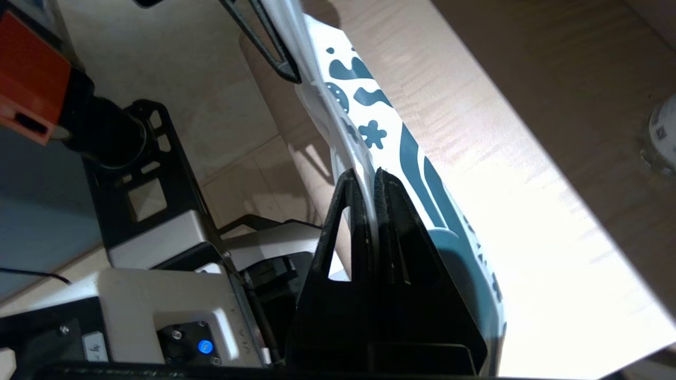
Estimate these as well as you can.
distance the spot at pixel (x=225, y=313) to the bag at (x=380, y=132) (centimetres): 34.8
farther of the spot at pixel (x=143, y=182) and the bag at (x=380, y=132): spot at pixel (x=143, y=182)
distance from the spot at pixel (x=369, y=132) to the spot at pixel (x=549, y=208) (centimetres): 21.4
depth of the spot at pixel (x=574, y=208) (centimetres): 28.1
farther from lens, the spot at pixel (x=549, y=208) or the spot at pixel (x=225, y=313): spot at pixel (x=225, y=313)
